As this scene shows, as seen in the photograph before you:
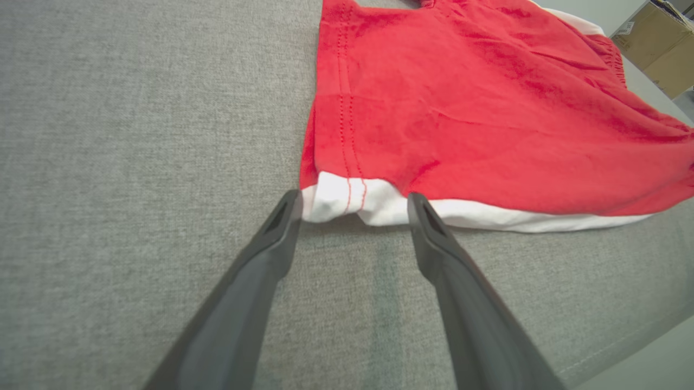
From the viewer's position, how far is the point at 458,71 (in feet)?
0.533

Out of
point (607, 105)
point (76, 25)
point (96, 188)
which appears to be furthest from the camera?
point (607, 105)

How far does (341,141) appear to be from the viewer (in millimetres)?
117

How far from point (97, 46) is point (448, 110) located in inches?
6.78

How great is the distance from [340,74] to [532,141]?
0.120m

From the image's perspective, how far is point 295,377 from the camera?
3.21 inches

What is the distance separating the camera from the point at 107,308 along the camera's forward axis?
75mm

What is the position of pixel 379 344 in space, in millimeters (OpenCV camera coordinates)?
(12, 56, 94)

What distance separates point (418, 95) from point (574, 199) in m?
0.104

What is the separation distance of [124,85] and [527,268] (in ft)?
0.644

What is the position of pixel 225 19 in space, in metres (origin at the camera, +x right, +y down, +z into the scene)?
(-0.065, -0.091, 0.138)

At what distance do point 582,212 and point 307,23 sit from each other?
0.196 meters

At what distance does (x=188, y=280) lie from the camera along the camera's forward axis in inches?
3.31

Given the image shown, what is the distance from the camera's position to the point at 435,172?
0.132 metres

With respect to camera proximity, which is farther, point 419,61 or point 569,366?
point 419,61

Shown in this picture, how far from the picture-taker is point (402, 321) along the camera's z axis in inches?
3.89

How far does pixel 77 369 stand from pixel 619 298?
9.26 inches

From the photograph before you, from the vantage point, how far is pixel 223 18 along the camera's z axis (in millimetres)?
139

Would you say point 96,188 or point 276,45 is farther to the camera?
point 276,45

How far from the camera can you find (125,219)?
85 mm

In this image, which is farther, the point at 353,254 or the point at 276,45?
the point at 276,45

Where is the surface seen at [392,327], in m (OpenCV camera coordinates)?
(0.017, 0.052, 0.097)

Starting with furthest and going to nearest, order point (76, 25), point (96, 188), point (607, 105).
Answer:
point (607, 105), point (76, 25), point (96, 188)
